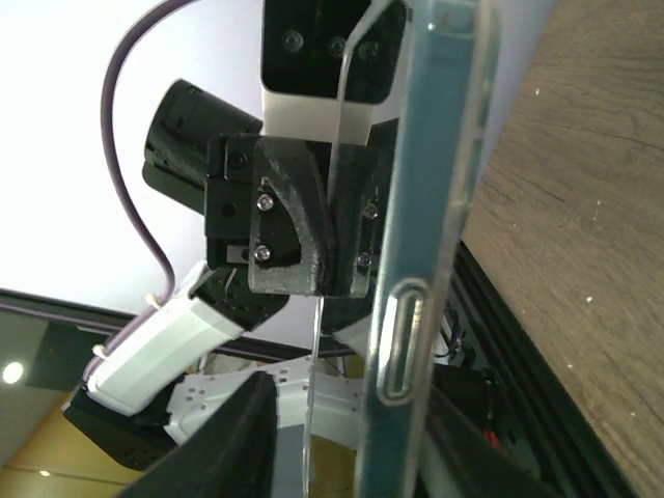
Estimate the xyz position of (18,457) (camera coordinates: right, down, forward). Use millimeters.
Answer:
(-2461, 1643, 3169)

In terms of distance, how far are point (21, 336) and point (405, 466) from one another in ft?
12.311

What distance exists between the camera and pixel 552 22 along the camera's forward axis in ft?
1.492

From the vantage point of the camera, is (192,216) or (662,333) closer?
(662,333)

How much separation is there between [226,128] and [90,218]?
0.523m

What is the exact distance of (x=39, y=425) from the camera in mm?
3333

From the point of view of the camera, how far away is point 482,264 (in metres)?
0.497

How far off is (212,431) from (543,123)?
469 millimetres

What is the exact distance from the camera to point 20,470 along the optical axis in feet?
10.220

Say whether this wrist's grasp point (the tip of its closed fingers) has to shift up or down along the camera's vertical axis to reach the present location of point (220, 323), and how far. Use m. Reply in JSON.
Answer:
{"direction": "down", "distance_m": 0.024}

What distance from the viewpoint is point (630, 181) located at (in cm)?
29.8

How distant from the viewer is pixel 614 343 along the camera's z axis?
0.922 feet

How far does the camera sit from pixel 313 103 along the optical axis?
173mm

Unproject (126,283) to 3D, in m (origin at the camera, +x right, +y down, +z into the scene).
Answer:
(-0.362, 0.062, 0.715)

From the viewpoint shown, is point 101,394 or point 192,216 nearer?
point 101,394

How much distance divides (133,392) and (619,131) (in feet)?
1.538

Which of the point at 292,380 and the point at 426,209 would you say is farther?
the point at 292,380

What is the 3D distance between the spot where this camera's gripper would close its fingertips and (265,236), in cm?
8.6

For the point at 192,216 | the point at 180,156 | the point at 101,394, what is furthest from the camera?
the point at 192,216

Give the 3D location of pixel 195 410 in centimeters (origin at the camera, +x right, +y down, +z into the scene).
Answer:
(-12.9, 15.5, 38.8)

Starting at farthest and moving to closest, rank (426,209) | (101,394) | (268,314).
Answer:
(101,394) → (268,314) → (426,209)

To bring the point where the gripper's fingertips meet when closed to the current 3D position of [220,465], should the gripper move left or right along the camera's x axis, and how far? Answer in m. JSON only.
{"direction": "left", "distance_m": 0.017}

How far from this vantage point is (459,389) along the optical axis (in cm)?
38.7

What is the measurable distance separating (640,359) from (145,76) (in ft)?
2.027

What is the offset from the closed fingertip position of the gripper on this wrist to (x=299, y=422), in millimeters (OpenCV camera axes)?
(-31, 132, 290)

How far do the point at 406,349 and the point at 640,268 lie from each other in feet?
0.962

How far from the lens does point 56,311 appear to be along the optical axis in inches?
28.58
